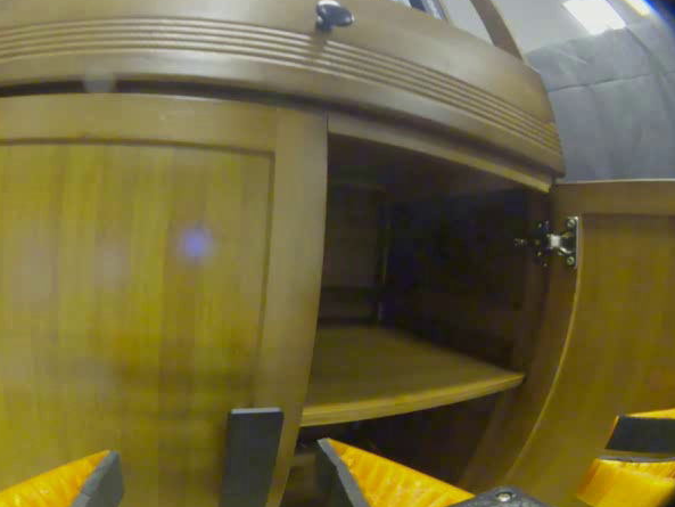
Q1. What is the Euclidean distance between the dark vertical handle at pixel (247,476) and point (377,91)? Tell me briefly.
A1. It's about 290mm.

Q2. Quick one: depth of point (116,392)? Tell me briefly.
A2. Around 158mm.

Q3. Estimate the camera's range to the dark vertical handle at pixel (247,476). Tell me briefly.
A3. I'd estimate 182mm.

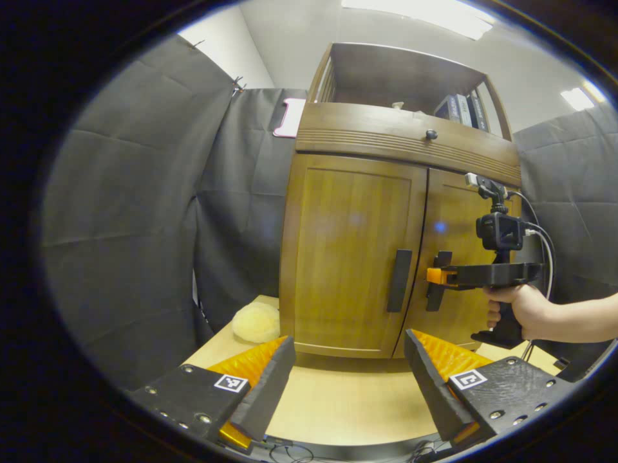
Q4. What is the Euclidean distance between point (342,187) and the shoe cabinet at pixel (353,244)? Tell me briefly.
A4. It's about 119mm.

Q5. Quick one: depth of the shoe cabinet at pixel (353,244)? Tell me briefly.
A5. Around 367mm.

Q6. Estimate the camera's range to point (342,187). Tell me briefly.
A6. I'd estimate 359mm.

